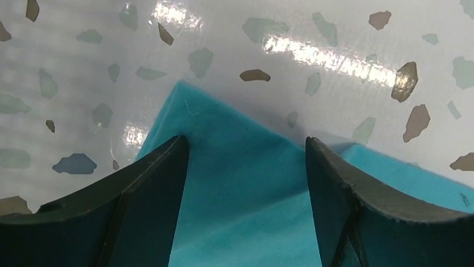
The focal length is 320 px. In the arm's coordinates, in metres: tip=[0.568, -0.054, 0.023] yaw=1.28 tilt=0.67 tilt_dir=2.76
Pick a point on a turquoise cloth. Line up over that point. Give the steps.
Turquoise cloth: at (246, 229)
Spot straight below the gripper: (245, 140)
Gap right in the image ≈ 0.001 m
Gap up in the image ≈ -0.048 m
Image right, in the arm's axes = (cos(yaw), sin(yaw)) = (cos(1.28), sin(1.28)) = (0.287, 0.958)
Image up, in the arm's axes = (-sin(yaw), cos(yaw)) = (-0.958, 0.287)
Move = gap right * image right + gap up * image up = 0.001 * (0.287, 0.958) + (-0.048) * (-0.958, 0.287) = (0.046, -0.013) m
Goal = tip + move = (0.568, -0.054) + (0.046, -0.013) = (0.614, -0.067) m
Length of the move = sqrt(0.046^2 + (-0.013)^2) = 0.048 m
Already lined up (within 0.02 m)? 0.048 >= 0.02, so no
